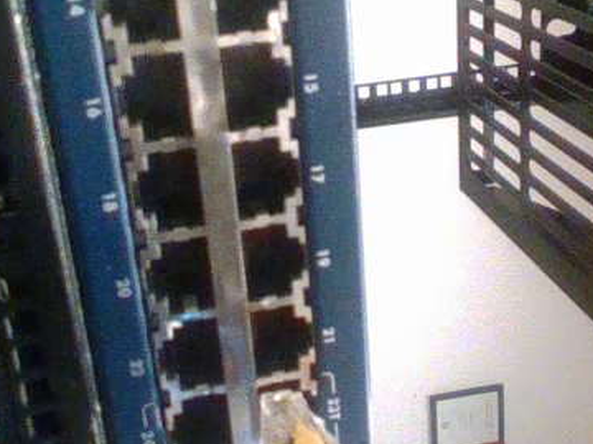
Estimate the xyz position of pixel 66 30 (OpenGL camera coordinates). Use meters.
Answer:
(-0.030, 0.025, -0.135)

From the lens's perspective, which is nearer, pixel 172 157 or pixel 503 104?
pixel 172 157

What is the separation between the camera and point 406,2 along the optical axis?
260.2 cm

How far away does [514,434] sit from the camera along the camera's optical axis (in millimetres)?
3989

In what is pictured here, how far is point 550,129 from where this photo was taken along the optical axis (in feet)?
1.540

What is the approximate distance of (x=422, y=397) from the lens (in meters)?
3.792

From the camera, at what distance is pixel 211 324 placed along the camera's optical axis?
155 mm

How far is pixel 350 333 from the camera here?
160 mm

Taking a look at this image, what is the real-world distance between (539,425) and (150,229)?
4.063m

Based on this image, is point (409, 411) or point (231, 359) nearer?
point (231, 359)

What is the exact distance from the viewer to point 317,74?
0.472 feet

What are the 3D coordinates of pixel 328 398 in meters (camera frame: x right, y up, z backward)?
(0.005, -0.029, -0.164)

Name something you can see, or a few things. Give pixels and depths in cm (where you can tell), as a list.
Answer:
- blue network switch (218,193): 14.7 cm
- clear plug (287,430)

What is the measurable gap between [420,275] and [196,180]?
3497 millimetres

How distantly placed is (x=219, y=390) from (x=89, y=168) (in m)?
0.042

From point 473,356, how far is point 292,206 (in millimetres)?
3726

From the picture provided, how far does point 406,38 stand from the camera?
2.634 m

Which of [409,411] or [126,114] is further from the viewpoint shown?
[409,411]
